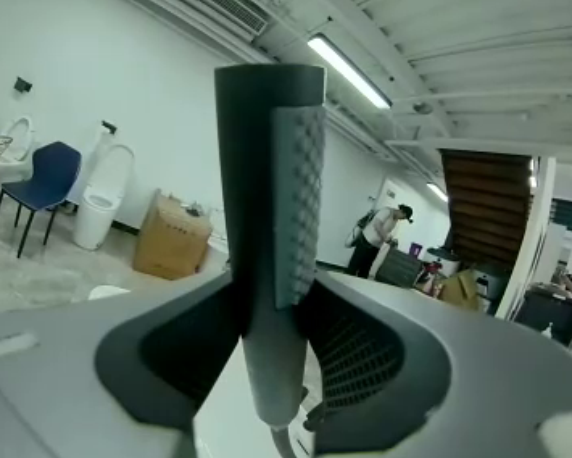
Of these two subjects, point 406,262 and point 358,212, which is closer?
point 406,262

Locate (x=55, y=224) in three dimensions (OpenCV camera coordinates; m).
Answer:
(-2.269, 0.116, 1.935)

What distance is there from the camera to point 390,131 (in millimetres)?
3604

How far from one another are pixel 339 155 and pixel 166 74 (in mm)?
2890

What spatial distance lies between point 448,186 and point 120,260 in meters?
4.584

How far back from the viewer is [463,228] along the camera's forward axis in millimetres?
3879

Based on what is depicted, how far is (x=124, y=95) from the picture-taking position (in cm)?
216.8

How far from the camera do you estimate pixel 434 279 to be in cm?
257.7

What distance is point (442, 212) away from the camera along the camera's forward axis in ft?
20.834

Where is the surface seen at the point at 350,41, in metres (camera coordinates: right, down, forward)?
(0.667, -1.800, 1.889)

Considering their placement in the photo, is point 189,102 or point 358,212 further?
point 358,212

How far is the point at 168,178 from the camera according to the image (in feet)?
9.056

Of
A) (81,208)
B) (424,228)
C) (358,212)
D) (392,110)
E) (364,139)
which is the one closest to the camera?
(81,208)

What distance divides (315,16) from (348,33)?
368 mm

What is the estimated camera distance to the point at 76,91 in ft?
6.185

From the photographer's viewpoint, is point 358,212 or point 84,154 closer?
point 84,154

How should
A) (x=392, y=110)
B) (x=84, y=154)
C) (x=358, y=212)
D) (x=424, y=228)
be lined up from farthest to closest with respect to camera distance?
1. (x=424, y=228)
2. (x=358, y=212)
3. (x=392, y=110)
4. (x=84, y=154)

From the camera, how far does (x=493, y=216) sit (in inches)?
126.38

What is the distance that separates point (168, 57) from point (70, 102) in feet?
4.163

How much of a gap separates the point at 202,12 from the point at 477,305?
444.8 cm

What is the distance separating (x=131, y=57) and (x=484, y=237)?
18.901 ft

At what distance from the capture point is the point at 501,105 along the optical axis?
1.827m

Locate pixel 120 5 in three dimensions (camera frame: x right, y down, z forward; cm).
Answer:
(-196.2, -240.0, 167.5)
